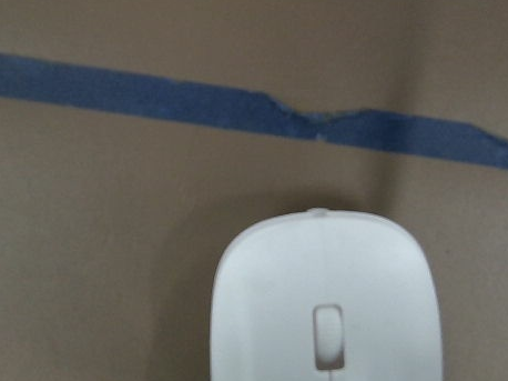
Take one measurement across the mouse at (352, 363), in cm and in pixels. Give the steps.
Actual size ≈ 5.8 cm
Edges: (211, 363), (442, 363)
Apparent size = 442 - 211 = 231 px
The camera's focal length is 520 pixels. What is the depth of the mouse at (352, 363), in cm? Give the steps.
Depth = focal length · actual size / apparent size = 520 · 5.8 / 231 = 13.1 cm
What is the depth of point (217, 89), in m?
0.126
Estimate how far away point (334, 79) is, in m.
0.128
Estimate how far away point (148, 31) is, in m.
0.122
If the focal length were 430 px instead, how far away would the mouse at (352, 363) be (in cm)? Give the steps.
Depth = focal length · actual size / apparent size = 430 · 5.8 / 231 = 10.8 cm
